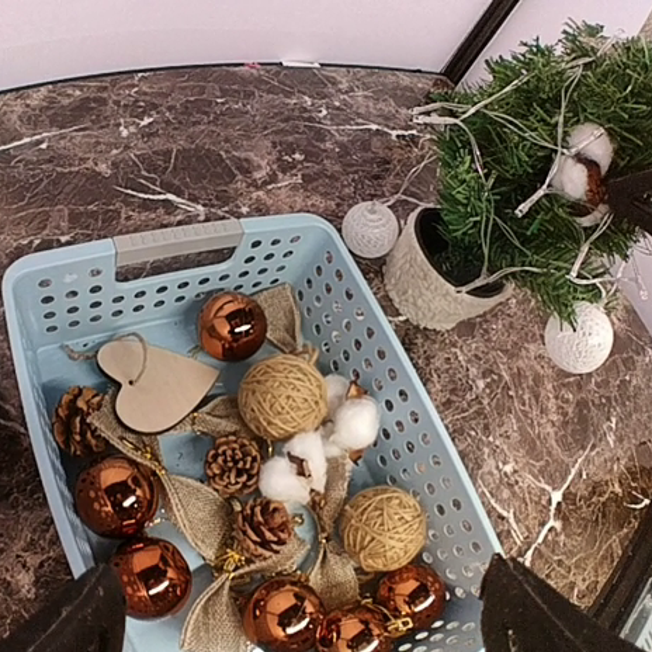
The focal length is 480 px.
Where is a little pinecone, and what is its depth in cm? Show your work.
Location: (235, 457)
Edges: (233, 436), (233, 495)
Size in pixels = 495 - 436 = 59 px
True size ≈ 3.5 cm
Distance = focal length × true size / size in pixels = 480 × 3.5 / 59 = 28.5 cm
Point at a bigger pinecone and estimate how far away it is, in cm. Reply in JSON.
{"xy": [263, 520], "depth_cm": 25.2}
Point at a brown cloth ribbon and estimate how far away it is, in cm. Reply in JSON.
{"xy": [330, 576], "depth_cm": 27.9}
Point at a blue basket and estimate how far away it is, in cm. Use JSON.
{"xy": [66, 295], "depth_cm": 25.5}
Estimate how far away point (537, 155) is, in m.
0.241
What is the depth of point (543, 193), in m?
0.237
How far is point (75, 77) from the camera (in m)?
0.447
